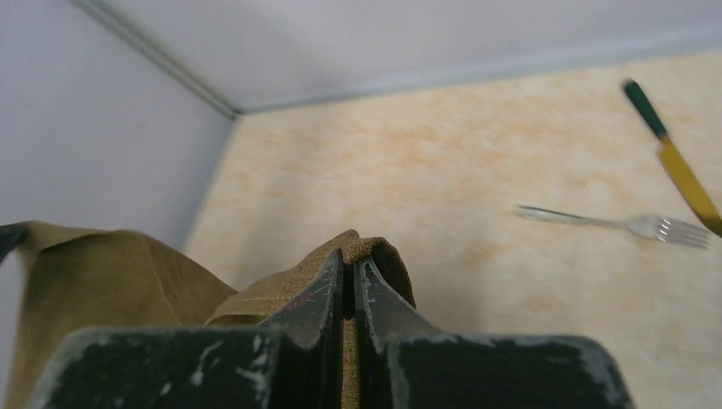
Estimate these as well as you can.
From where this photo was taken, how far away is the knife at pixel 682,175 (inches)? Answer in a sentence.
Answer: The depth of the knife at pixel 682,175 is 13.8 inches.
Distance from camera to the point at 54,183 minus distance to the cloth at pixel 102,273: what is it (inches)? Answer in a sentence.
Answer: From the camera, the point at 54,183 is more distant than the cloth at pixel 102,273 by 11.4 inches.
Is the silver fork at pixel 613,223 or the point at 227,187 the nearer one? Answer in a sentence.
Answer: Of the silver fork at pixel 613,223 and the point at 227,187, the shallower in depth is the silver fork at pixel 613,223.
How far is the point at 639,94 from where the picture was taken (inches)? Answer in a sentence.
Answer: The distance between the lens and the point at 639,94 is 15.6 inches.
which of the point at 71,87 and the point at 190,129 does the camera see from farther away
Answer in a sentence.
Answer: Looking at the point at 71,87 and the point at 190,129, the one further back is the point at 190,129.
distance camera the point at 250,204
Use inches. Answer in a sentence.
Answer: In this image, the depth of the point at 250,204 is roughly 26.2 inches.
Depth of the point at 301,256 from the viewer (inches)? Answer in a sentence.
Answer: Relative to the camera, the point at 301,256 sits at a depth of 21.8 inches.
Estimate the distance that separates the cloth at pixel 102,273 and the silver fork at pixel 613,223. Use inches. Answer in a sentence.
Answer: From the cloth at pixel 102,273 to the silver fork at pixel 613,223 it is 18.6 inches.
